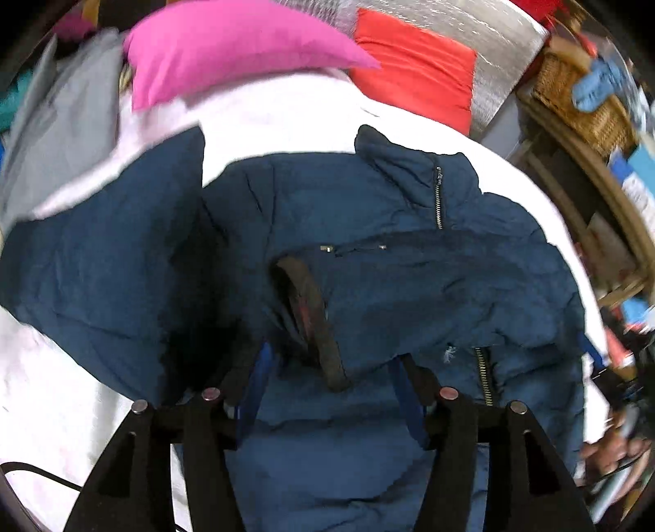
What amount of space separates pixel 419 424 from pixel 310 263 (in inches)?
4.49

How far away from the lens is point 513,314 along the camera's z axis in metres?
0.178

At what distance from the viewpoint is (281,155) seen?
0.788 feet

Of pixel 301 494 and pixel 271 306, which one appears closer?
pixel 301 494

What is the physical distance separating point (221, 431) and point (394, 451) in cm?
12.4

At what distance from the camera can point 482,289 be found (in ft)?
0.558

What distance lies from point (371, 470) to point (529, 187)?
0.781 meters

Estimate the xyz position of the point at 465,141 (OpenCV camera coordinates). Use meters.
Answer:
(0.345, -0.349, 0.490)

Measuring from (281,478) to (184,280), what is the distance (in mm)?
132

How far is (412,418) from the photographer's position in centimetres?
7.4

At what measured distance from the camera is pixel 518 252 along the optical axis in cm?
22.1

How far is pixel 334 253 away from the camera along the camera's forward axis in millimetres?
168

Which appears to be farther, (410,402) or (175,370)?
(175,370)

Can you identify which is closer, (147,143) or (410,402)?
(410,402)

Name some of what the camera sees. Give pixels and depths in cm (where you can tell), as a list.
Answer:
- navy jacket [369, 262]: 16.4 cm
- white sheet [287, 119]: 35.5 cm
- dark-edged cuff [311, 323]

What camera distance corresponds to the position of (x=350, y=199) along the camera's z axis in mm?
235

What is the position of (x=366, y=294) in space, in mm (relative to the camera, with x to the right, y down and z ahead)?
(23, 8, 148)

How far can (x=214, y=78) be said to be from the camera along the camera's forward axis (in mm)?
249
